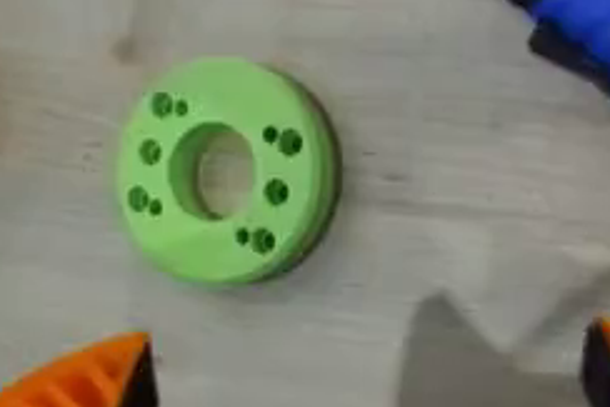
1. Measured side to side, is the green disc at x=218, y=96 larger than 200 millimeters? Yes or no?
no
